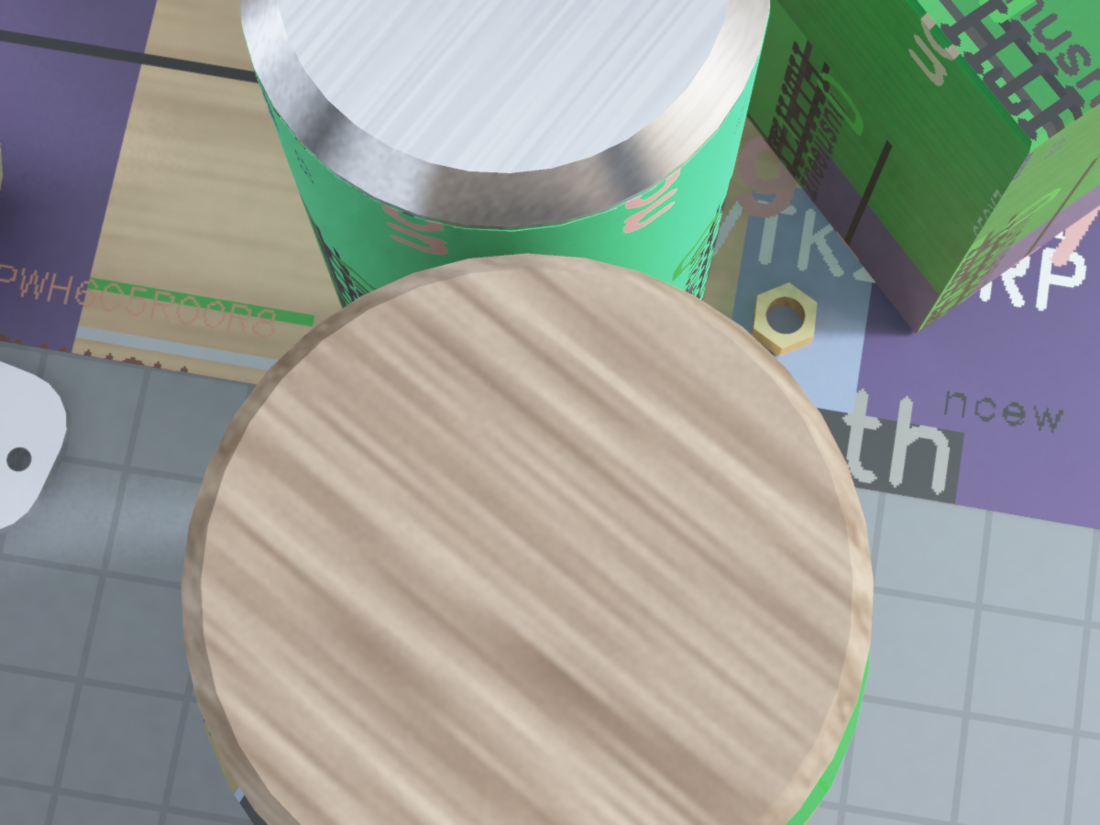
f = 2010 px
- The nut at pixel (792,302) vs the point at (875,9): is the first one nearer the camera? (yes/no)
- no
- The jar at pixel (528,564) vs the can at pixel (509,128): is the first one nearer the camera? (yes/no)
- yes
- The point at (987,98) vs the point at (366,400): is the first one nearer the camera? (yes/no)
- no
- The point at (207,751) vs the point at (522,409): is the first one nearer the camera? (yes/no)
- no
